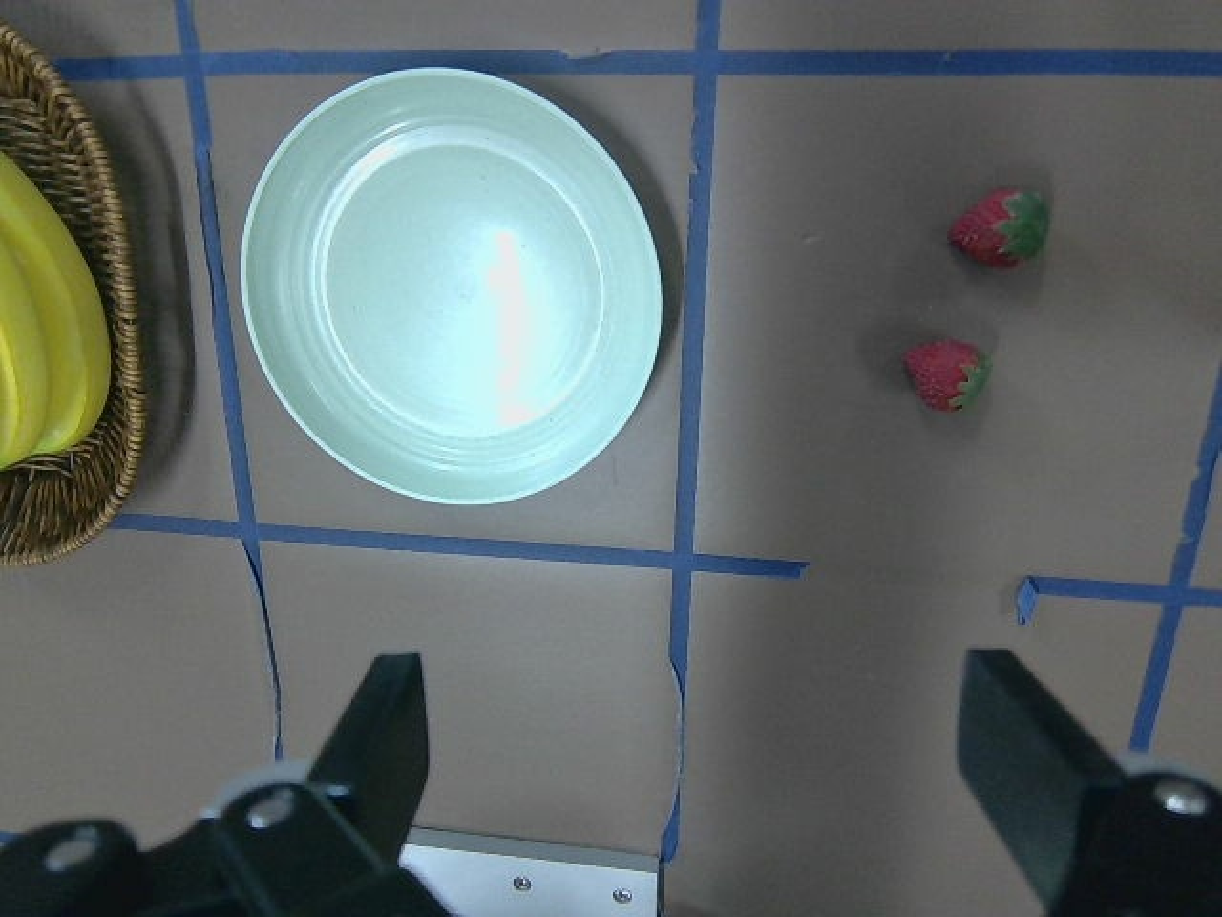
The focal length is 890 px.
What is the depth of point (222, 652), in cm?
51.5
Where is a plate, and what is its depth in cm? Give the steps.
Pixel: (451, 287)
Endpoints: (450, 69), (450, 503)
Size in the image = 503 - 69 = 434 px
Actual size ≈ 19.7 cm
Depth = focal length * actual size / size in the image = 890 * 19.7 / 434 = 40.4 cm
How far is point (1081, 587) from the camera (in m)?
0.433
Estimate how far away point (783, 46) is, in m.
0.375
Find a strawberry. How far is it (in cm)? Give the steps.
Pixel: (948, 371)
Endpoints: (915, 388), (988, 355)
Size in the image = sqrt((988 - 915)^2 + (388 - 355)^2) = 80 px
Actual size ≈ 3.3 cm
Depth = focal length * actual size / size in the image = 890 * 3.3 / 80 = 36.7 cm
